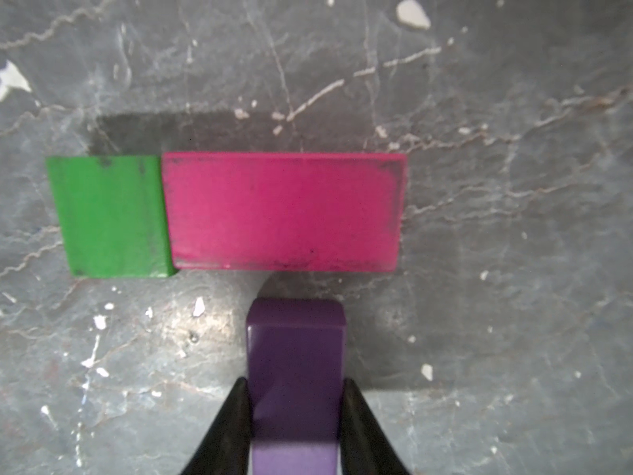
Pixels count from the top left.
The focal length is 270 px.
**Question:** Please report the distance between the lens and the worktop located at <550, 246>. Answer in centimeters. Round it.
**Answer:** 9 centimeters

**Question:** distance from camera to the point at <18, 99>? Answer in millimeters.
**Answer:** 70 millimeters

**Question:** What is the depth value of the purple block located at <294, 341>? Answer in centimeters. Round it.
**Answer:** 8 centimeters

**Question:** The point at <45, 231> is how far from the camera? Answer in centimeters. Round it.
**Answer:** 8 centimeters

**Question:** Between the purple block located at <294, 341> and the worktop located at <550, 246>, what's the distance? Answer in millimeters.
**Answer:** 85 millimeters

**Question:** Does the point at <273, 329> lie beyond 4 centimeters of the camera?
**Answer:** yes

